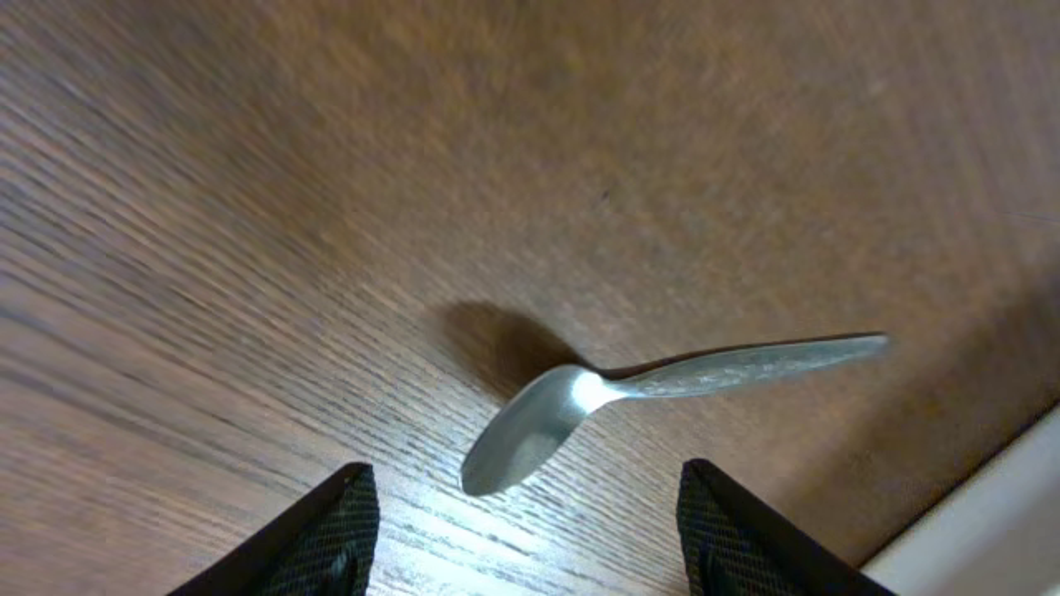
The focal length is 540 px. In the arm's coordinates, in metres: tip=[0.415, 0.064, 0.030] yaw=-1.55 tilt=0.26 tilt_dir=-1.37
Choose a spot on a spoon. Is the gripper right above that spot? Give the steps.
Spoon: pixel (539, 419)
Spot straight below the gripper: (496, 404)
Offset right in the picture ≈ 0.011 m
Offset up in the picture ≈ -0.009 m
Picture right, in the arm's axes = (cos(yaw), sin(yaw)) = (cos(-1.55), sin(-1.55)) = (0.021, -1.000)
Picture up, in the arm's axes = (-sin(yaw), cos(yaw)) = (1.000, 0.021)
Move = offset right × picture right + offset up × picture up = 0.011 × (0.021, -1.000) + (-0.009) × (1.000, 0.021) = (-0.009, -0.011) m
Goal = tip + move = (0.415, 0.064) + (-0.009, -0.011) = (0.406, 0.053) m
Length of the move = √((-0.009)² + (-0.011)²) = 0.014 m
Lined up (within 0.02 m)? 0.014 < 0.02, so yes
